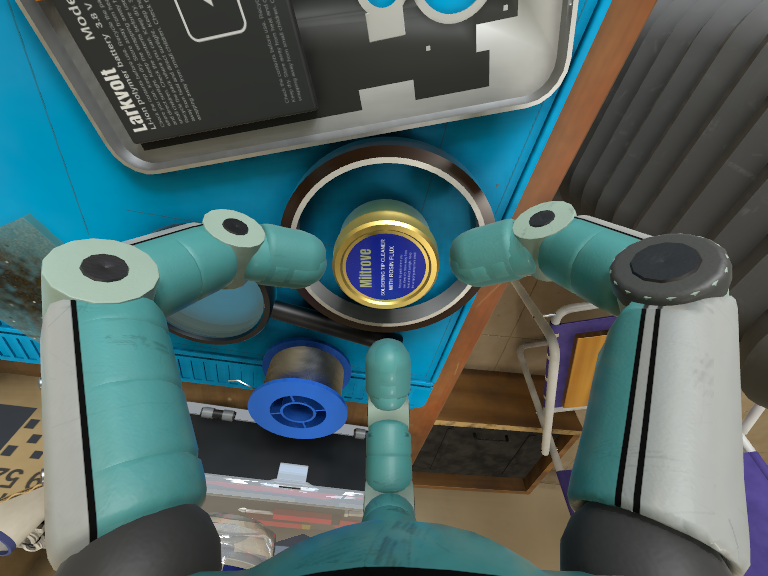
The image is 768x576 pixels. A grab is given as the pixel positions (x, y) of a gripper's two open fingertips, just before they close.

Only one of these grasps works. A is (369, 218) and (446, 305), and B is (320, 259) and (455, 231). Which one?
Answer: B

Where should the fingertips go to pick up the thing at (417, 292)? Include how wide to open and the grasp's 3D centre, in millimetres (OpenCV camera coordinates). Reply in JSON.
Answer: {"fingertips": [[310, 243], [460, 244]], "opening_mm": 62, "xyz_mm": [1, -18, 146]}

